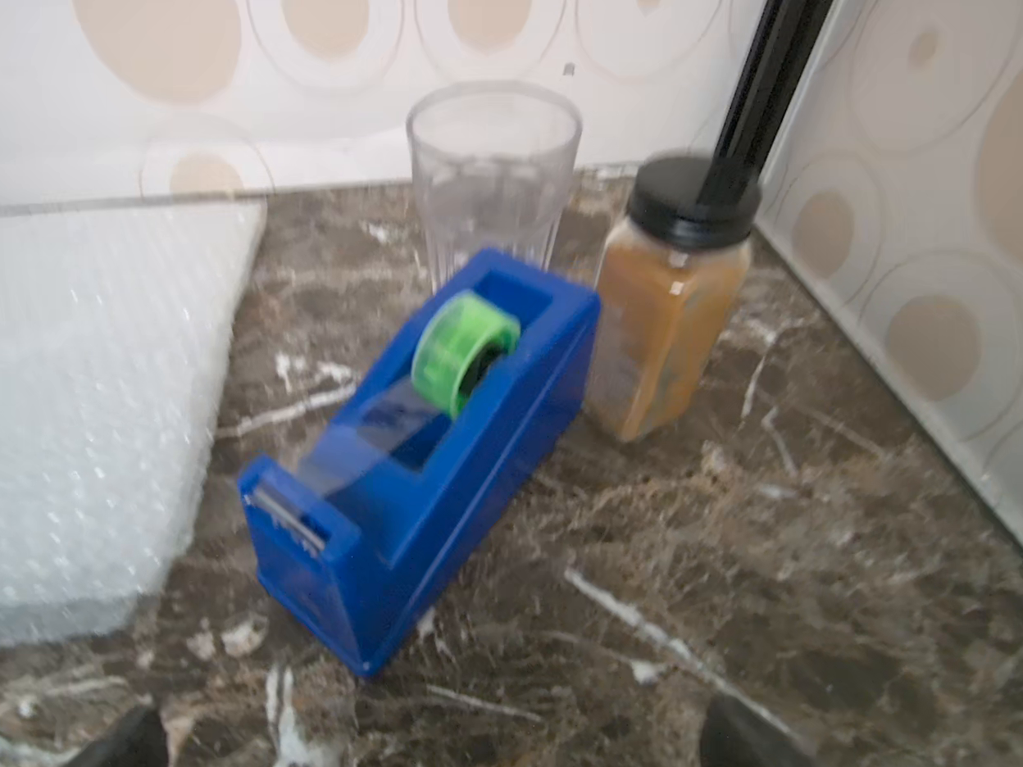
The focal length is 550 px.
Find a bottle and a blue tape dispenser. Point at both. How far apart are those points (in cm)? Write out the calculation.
Bottle: pixel (678, 250), depth ≈ 19.4 cm
Blue tape dispenser: pixel (481, 431), depth ≈ 18.2 cm
Offset across the image ≈ 9.2 cm
Depth offset = 19.4 − 18.2 = 1.2 cm
Total distance = √(offset across the image² + depth offset²) = √(9.2² + 1.2²) = 9.3 cm
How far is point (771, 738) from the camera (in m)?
0.08
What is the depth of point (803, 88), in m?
0.40
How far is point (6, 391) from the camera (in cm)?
27.2
